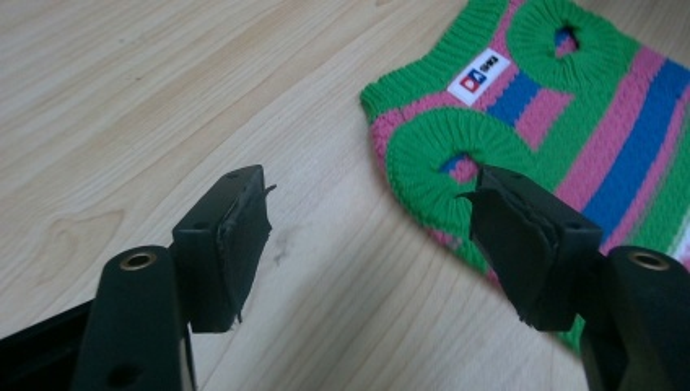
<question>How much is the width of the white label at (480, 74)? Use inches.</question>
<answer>0.6 in</answer>
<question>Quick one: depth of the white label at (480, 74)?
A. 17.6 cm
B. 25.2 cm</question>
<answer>A</answer>
